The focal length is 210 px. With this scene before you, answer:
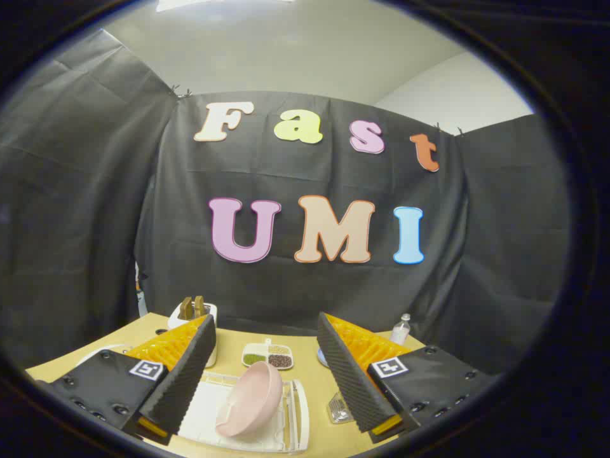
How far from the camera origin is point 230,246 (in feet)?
2.937

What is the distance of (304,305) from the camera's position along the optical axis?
0.919 m

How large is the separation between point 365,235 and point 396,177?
16.97 inches

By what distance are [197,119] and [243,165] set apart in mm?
475

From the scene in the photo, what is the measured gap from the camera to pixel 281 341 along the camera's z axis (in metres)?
0.678

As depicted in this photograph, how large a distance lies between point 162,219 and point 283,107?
38.49 inches

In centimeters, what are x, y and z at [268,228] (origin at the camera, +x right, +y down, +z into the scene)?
(-16.3, -0.5, 92.6)

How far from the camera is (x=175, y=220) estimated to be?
843 millimetres

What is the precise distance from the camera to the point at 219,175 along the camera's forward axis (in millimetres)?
906

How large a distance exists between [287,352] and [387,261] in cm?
68.1

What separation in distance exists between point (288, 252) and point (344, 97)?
1.697m

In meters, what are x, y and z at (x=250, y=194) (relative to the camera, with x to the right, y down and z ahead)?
(-0.247, -0.182, 0.926)

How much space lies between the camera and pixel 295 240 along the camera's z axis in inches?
36.97

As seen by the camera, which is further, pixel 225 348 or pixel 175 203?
pixel 175 203

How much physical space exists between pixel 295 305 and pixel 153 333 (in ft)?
2.106

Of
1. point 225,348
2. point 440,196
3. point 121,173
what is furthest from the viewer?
point 440,196

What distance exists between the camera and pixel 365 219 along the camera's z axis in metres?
0.999

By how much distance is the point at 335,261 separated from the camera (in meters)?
0.957

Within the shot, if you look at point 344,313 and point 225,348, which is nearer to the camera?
point 225,348

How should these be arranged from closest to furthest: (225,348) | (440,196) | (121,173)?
(225,348) → (121,173) → (440,196)

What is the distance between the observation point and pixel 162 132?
2.795 ft

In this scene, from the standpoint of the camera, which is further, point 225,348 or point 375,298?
point 375,298

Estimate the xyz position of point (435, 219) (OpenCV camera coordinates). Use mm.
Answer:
(779, -74, 1057)
